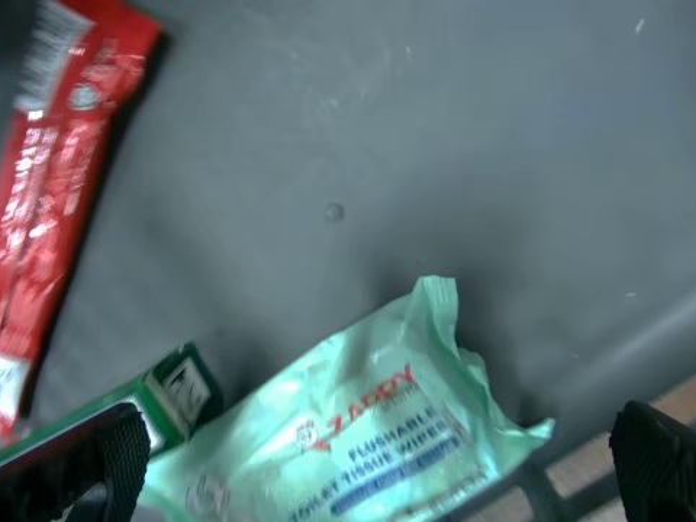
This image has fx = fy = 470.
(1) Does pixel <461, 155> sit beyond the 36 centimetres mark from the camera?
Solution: no
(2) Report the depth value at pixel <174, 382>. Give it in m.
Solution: Somewhere near 0.16 metres.
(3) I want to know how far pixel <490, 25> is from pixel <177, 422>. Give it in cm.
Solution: Estimated: 16 centimetres.
